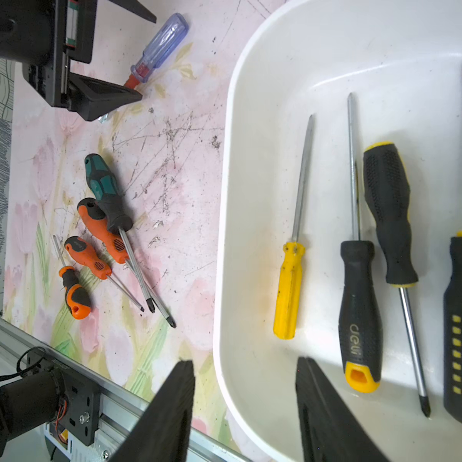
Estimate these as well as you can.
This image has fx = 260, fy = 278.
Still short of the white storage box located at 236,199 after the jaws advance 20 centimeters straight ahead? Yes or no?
No
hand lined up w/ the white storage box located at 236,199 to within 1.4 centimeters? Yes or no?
No
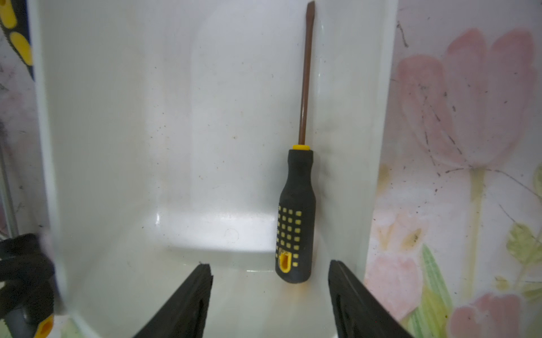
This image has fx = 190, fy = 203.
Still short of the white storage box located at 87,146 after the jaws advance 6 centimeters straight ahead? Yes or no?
No
